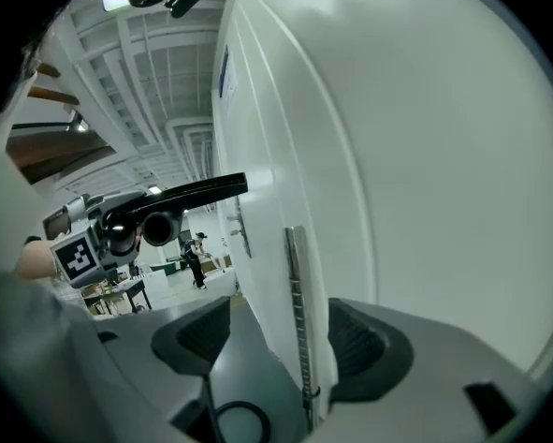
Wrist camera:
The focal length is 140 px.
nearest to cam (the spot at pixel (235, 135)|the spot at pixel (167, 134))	spot at pixel (235, 135)
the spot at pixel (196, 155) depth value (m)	1.967
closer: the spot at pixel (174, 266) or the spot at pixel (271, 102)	spot at pixel (271, 102)
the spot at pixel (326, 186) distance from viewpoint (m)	0.144
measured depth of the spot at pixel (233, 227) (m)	0.844
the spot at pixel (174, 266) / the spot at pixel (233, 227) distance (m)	5.600
